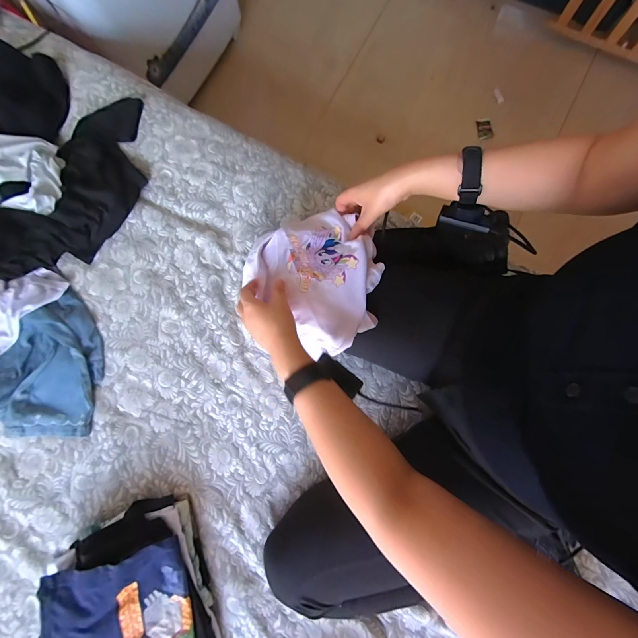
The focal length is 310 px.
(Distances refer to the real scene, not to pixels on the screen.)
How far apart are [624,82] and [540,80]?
0.249 metres

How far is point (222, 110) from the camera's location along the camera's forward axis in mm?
1322

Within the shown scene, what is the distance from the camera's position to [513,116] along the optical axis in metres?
1.171

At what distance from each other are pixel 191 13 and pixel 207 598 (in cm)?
140.4

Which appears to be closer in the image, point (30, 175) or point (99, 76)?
point (30, 175)

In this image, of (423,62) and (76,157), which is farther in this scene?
(423,62)

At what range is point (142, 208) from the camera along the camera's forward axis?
61.4cm

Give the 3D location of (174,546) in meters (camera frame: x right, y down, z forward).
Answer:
(-0.223, 0.351, 0.478)

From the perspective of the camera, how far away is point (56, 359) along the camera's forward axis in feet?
1.828

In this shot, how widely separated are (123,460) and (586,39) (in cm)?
175.5

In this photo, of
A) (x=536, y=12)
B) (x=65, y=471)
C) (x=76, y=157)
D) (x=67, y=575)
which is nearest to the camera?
(x=67, y=575)

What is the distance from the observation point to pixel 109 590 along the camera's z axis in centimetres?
44.4

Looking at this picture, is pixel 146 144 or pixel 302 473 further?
pixel 146 144

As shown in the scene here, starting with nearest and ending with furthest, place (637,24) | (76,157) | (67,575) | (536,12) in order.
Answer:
(67,575)
(76,157)
(637,24)
(536,12)

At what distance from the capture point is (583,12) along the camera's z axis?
992mm

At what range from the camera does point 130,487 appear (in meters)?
0.542

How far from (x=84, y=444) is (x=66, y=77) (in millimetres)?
744

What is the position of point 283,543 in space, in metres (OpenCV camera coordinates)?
(-0.050, 0.317, 0.438)

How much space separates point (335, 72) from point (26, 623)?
1.754 metres

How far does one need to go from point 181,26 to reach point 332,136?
713mm

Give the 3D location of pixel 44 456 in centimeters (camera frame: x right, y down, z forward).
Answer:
(-48.6, 24.4, 54.9)

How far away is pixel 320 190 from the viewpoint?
62.1 centimetres

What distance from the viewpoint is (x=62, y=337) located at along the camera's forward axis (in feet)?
1.815
